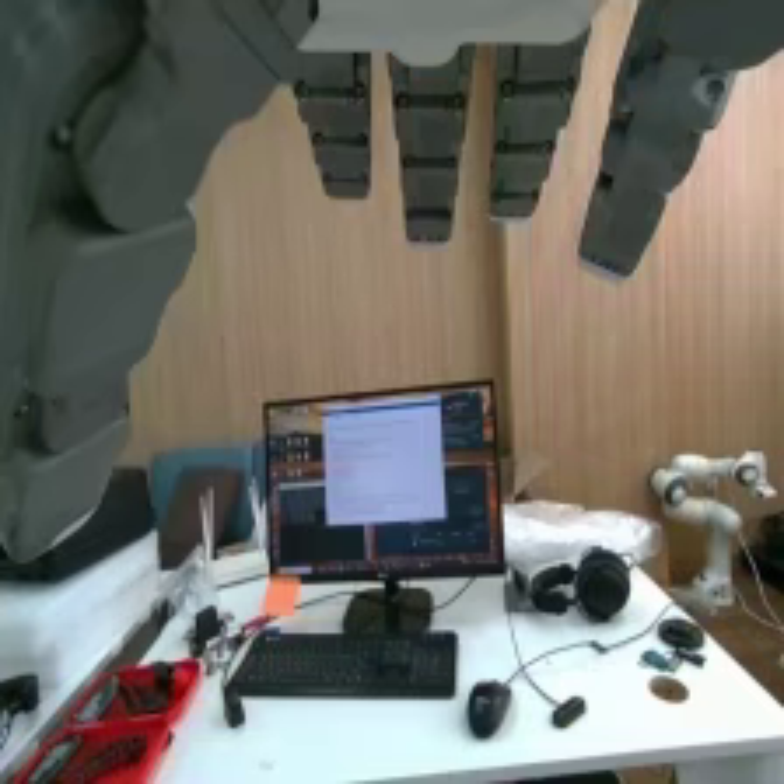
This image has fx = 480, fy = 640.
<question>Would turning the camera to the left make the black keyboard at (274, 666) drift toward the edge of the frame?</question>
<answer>No</answer>
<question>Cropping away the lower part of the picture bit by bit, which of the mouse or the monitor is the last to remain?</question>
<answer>The monitor</answer>
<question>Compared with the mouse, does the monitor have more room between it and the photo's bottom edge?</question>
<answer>Yes</answer>
